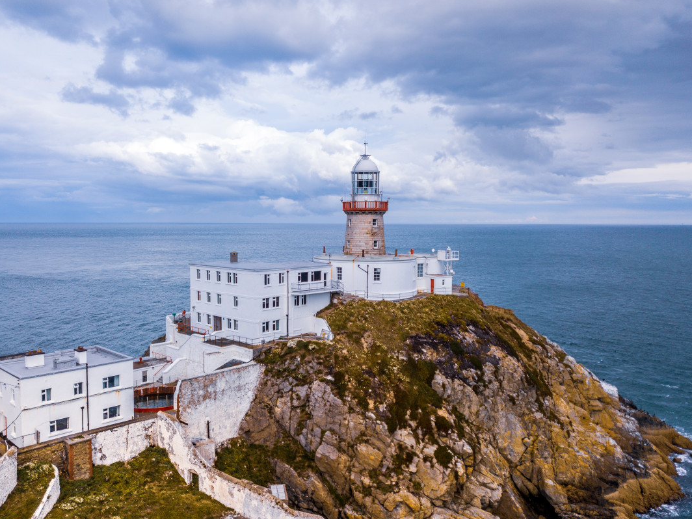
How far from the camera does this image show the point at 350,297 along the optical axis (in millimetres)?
51303

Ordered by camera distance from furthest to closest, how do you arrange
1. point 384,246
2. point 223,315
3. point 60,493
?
1. point 384,246
2. point 223,315
3. point 60,493

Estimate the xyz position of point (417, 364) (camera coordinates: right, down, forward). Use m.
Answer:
(6.02, 8.83, 41.46)

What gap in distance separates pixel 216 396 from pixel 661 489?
3617cm

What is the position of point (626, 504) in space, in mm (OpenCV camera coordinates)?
(21392, 18693, 37814)

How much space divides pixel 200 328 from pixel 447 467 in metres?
26.6

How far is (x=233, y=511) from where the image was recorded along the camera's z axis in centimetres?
2866

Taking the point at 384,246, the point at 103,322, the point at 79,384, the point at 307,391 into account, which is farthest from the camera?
the point at 103,322

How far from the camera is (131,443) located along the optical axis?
32.9 m

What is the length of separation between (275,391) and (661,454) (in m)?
35.1

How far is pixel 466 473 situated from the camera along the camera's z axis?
35928 mm

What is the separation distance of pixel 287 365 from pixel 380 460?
10.8 m

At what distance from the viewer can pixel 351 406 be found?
3765 cm

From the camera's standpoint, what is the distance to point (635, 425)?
4789 cm

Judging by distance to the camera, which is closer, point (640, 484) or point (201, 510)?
point (201, 510)

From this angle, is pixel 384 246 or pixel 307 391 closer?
pixel 307 391

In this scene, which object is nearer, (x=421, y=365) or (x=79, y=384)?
(x=79, y=384)

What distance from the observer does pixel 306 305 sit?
1916 inches

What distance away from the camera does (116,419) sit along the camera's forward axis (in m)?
34.9

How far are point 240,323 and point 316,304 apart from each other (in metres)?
8.14

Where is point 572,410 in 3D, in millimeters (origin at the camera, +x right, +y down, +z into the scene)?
(21144, 14139, 46268)

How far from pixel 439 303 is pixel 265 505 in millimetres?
27854

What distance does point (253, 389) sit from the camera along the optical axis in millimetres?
40389
